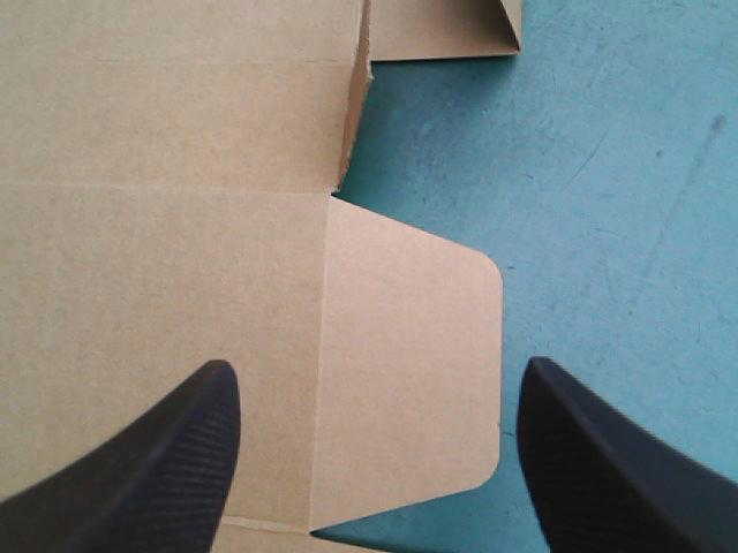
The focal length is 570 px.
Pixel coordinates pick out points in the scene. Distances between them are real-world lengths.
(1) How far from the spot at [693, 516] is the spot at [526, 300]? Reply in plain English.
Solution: That's roughly 10.3 inches.
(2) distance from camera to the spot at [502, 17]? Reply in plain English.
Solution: The camera is 14.2 inches from the spot at [502, 17].
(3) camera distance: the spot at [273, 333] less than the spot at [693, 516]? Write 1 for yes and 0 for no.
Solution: 0
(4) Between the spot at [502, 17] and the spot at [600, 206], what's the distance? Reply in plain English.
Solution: Around 5.3 inches, point to point.
